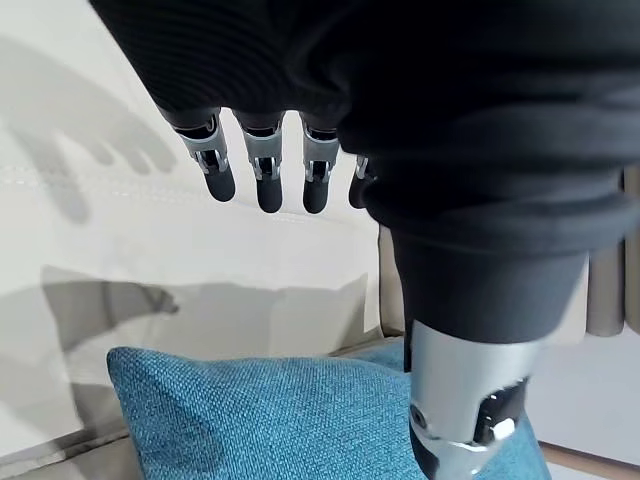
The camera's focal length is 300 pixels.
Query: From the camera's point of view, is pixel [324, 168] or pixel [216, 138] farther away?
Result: Pixel [324, 168]
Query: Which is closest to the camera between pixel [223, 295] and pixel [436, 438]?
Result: Pixel [436, 438]
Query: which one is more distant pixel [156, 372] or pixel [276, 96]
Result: Pixel [156, 372]
